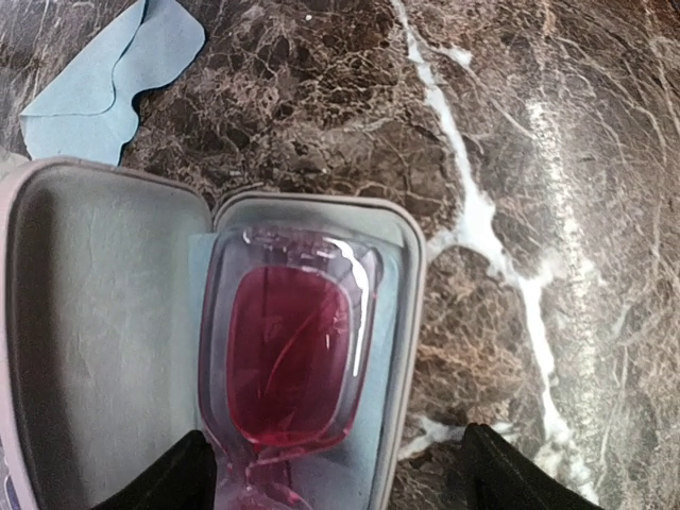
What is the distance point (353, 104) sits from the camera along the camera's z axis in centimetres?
11.6

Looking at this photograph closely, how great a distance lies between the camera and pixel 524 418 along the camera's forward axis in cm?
9.8

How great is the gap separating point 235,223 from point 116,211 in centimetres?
4.3

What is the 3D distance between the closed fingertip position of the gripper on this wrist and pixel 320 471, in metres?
0.033

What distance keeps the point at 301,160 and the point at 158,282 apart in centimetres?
6.1

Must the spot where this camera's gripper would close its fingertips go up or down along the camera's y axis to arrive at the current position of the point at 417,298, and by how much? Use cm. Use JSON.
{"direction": "up", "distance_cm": 4.2}

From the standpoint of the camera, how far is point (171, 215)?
9.6cm

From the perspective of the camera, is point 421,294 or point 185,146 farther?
point 185,146

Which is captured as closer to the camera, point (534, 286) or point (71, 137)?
point (534, 286)

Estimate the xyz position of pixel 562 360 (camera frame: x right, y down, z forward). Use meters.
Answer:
(0.072, 0.032, 0.095)

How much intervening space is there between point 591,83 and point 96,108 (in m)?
0.222

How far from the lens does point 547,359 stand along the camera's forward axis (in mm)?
96

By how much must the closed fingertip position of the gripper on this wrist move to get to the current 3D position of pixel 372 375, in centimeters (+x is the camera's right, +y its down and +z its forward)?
(1.0, -1.7, 1.7)

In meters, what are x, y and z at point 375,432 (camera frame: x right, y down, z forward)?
(0.015, 0.058, 0.110)

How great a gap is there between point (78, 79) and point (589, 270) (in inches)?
10.31

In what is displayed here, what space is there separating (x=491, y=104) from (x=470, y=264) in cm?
5.2

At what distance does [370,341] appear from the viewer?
4.31 inches

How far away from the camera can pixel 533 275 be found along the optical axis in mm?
99

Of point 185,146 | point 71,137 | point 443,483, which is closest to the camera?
point 443,483

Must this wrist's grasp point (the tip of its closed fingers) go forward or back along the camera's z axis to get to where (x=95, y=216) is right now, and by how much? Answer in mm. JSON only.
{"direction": "back", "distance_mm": 19}

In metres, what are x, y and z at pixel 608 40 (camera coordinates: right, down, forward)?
(0.098, -0.076, 0.087)

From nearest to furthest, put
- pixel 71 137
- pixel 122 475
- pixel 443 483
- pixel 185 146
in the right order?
1. pixel 122 475
2. pixel 443 483
3. pixel 185 146
4. pixel 71 137

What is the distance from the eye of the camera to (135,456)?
0.088m

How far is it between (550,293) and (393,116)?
0.246ft

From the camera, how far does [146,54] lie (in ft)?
0.476

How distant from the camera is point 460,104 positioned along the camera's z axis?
105 mm

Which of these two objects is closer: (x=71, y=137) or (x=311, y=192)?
(x=311, y=192)
